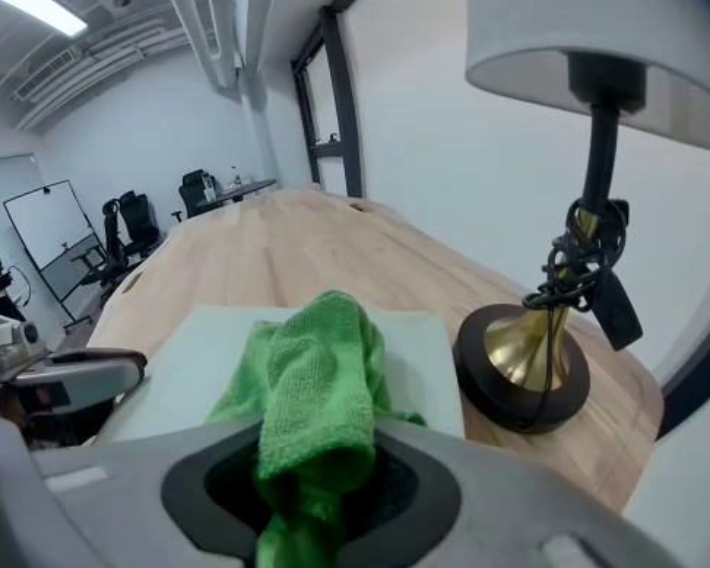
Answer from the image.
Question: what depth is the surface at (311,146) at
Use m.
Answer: ~1.87 m.

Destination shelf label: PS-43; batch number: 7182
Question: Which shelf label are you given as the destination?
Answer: The destination shelf label is PS-43.

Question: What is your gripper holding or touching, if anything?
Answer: A green cloth

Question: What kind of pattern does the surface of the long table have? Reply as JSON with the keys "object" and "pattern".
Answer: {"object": "long table", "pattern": "wood grain"}

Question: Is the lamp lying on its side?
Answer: No, the lamp is standing upright.

